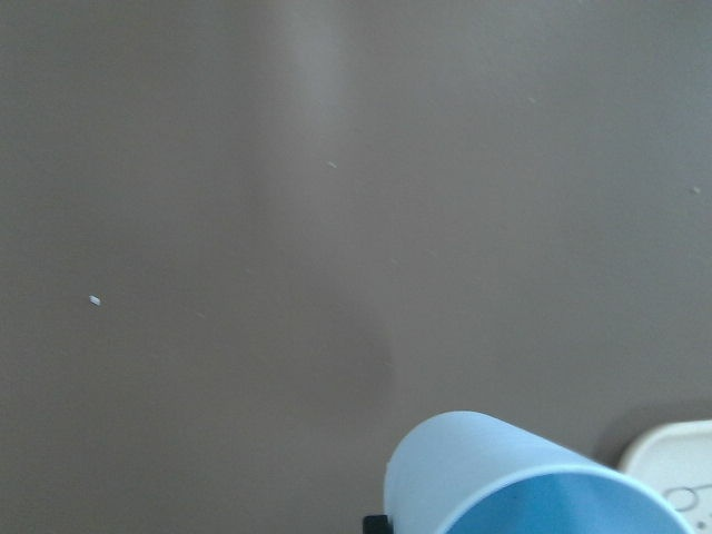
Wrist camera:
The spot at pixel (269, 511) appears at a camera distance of 10.0 in.
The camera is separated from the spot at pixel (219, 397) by 10.2 in.
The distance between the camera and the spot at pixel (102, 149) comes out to 10.6 in.
